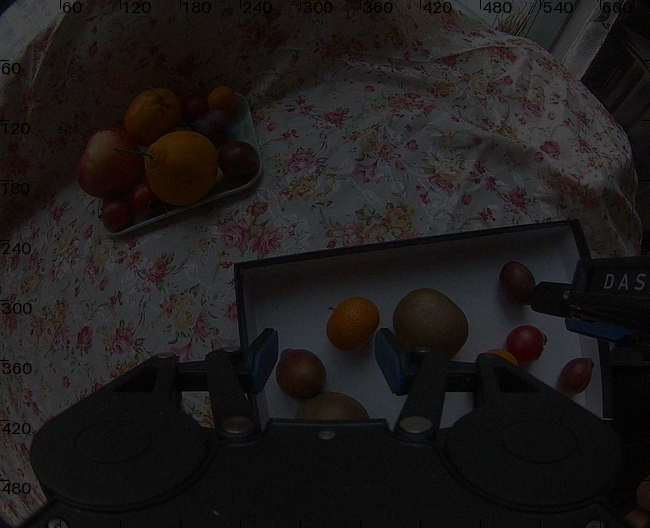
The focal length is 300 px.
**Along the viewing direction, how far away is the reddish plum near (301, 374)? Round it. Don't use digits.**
nineteen centimetres

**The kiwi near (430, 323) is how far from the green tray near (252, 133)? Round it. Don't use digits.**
twenty-four centimetres

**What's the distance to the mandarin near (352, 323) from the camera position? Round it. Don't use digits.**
nineteen centimetres

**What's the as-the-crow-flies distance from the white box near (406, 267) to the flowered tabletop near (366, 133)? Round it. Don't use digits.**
fifteen centimetres

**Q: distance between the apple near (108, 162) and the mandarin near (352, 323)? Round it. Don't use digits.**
twenty-six centimetres

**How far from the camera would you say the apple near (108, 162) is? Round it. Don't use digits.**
twenty-one centimetres

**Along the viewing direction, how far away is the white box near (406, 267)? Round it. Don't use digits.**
twenty-five centimetres

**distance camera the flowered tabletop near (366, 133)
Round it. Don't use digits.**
twenty-nine centimetres

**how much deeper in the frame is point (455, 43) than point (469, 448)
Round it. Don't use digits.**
twenty-eight centimetres

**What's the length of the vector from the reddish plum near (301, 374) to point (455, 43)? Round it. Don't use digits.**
forty-seven centimetres

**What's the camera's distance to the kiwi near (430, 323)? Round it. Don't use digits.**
nineteen centimetres

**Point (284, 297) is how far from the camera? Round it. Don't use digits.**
twenty-four centimetres

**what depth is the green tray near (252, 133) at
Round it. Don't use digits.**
twenty-eight centimetres

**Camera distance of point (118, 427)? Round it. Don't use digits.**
five centimetres

